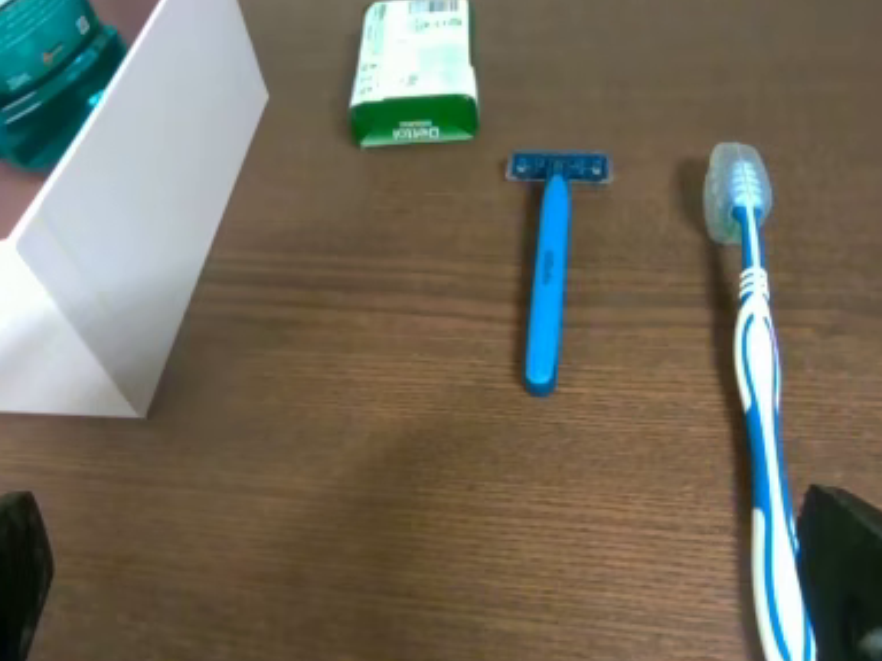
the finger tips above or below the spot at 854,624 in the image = Above
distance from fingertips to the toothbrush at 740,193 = 0.22 meters
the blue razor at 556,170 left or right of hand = Right
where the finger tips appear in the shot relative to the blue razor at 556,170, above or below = Below
